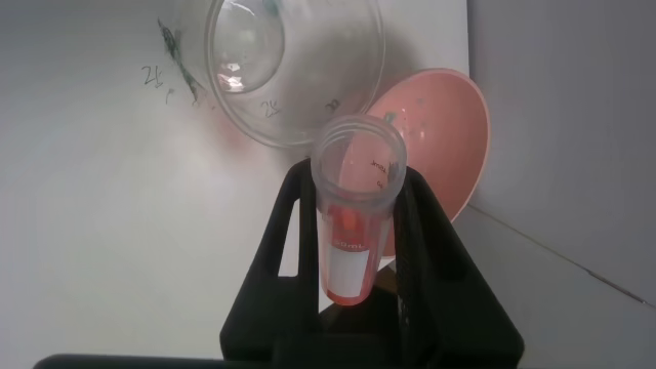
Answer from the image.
The straight-line distance between the pink bowl at x=451, y=133 and the point at x=361, y=78 is 9.3 centimetres.
Measured from the camera, the point at x=100, y=296 is 24.2 centimetres away.
The photo places the counter at x=103, y=205 at a depth of 21.7 centimetres.
Comparing how far the pink bowl at x=451, y=133 and the point at x=482, y=326 are from the camera, the farther is the pink bowl at x=451, y=133.
In this image, the depth of the point at x=185, y=106 is roughly 21.7 centimetres.
